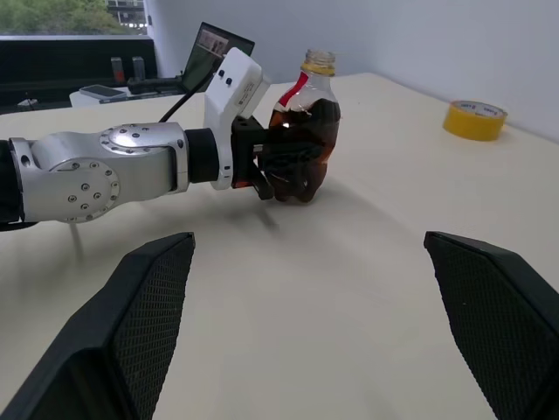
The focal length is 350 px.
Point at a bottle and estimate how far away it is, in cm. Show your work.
Location: (306, 115)
Edge pixels: (288, 199), (320, 51)
Span in the image = sqrt((320 - 288)^2 + (199 - 51)^2) = 151 px
True span: about 14.7 cm
Distance = focal length * true span / span in the image = 350 * 14.7 / 151 = 34.1 cm
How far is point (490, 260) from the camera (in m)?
0.075
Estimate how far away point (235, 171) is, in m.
0.315
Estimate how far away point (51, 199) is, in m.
0.240
